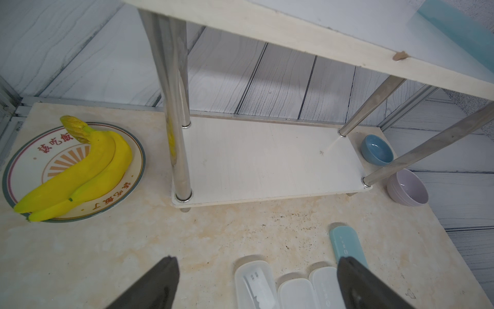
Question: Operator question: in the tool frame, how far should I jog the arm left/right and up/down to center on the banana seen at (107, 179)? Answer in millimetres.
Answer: left 250 millimetres and down 68 millimetres

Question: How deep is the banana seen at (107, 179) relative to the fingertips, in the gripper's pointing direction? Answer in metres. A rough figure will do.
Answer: roughly 0.19 metres

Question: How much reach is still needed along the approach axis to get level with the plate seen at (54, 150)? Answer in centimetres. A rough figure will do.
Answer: roughly 24 centimetres

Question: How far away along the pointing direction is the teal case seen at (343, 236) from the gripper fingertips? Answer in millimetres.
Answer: roughly 241 millimetres

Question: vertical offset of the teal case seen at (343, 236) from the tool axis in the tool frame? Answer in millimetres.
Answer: down 251 millimetres

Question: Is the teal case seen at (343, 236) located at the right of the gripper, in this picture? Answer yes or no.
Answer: yes

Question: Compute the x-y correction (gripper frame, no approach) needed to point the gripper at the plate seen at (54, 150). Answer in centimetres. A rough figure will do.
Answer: left 38 centimetres and down 4 centimetres

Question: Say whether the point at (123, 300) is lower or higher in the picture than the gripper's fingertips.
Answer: lower

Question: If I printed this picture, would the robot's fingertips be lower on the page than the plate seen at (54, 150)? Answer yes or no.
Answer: yes

